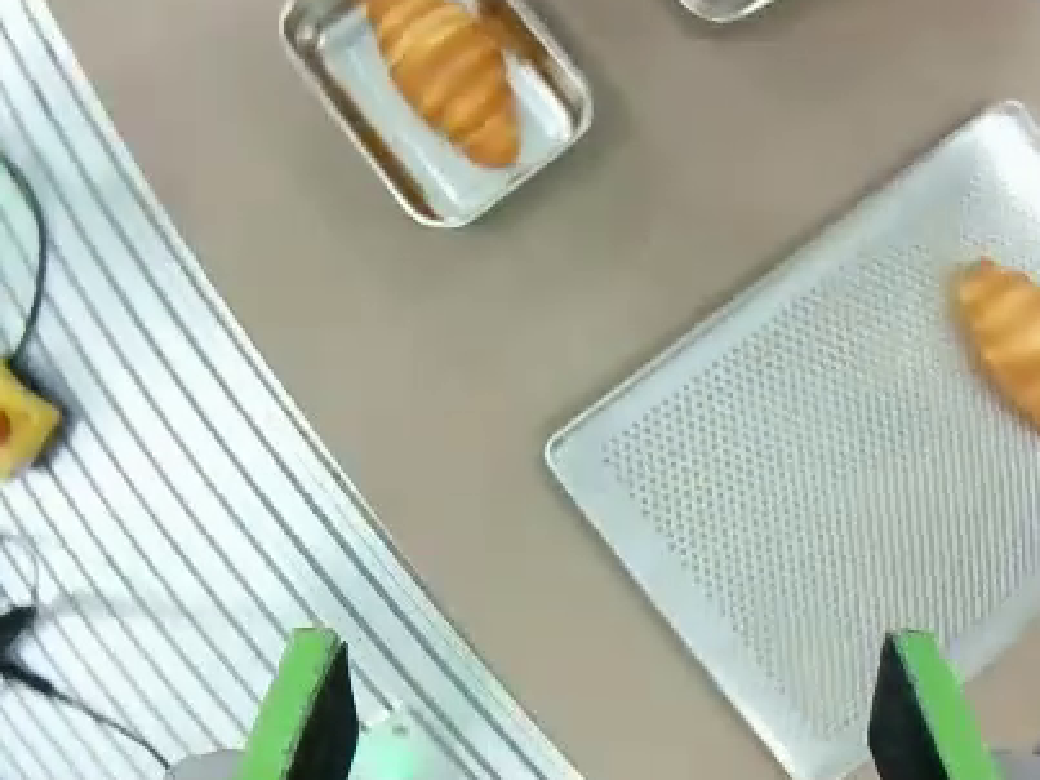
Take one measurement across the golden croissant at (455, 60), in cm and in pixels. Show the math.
Actual span: about 6.5 cm
Endpoints: (412, 104), (487, 29)
Span in the image = sqrt((487 - 412)^2 + (104 - 29)^2) = 106 px
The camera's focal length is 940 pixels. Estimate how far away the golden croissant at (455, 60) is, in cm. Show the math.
Depth = focal length * actual span / span in the image = 940 * 6.5 / 106 = 57.6 cm
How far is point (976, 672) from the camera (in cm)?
59.9
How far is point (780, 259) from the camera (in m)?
0.59
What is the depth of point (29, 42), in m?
0.69
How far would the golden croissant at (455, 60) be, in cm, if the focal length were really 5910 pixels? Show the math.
Depth = focal length * actual span / span in the image = 5910 * 6.5 / 106 = 362.4 cm
